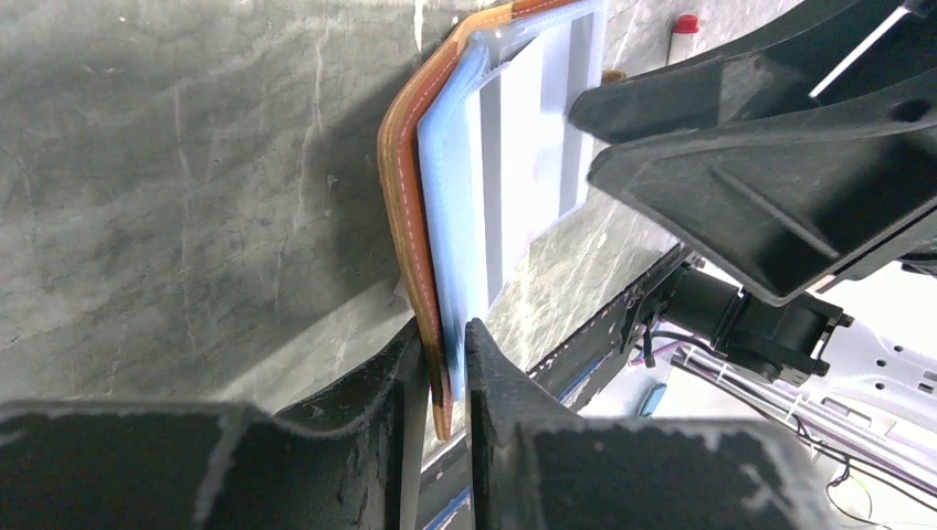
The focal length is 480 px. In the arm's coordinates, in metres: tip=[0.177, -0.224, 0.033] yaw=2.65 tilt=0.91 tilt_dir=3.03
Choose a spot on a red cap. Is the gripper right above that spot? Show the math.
Red cap: pixel (687, 22)
Going straight down, the gripper lands at: (382, 286)
Offset right in the image ≈ 0.215 m
Offset up in the image ≈ 0.065 m
Image right, in the arm's axes = (cos(yaw), sin(yaw)) = (cos(2.65), sin(2.65)) = (-0.882, 0.472)
Image up, in the arm's axes = (-sin(yaw), cos(yaw)) = (-0.472, -0.882)
Move = offset right × image right + offset up × image up = 0.215 × (-0.882, 0.472) + 0.065 × (-0.472, -0.882) = (-0.220, 0.044) m
Target = tip + move = (0.177, -0.224) + (-0.220, 0.044) = (-0.043, -0.180) m
Distance to move = √((-0.220)² + 0.044²) = 0.224 m
Lined up (within 0.02 m)? 0.224 ≥ 0.02, so no
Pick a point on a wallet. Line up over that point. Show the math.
Wallet: pixel (505, 157)
Going straight down, the gripper lands at: (382, 286)
Offset right in the image ≈ 0.046 m
Offset up in the image ≈ 0.037 m
Image right, in the arm's axes = (cos(yaw), sin(yaw)) = (cos(2.65), sin(2.65)) = (-0.882, 0.472)
Image up, in the arm's axes = (-sin(yaw), cos(yaw)) = (-0.472, -0.882)
Move = offset right × image right + offset up × image up = 0.046 × (-0.882, 0.472) + 0.037 × (-0.472, -0.882) = (-0.058, -0.011) m
Target = tip + move = (0.177, -0.224) + (-0.058, -0.011) = (0.119, -0.235) m
Distance to move = √((-0.058)² + (-0.011)²) = 0.059 m
Lined up before moving (within 0.02 m)? 0.059 ≥ 0.02, so no
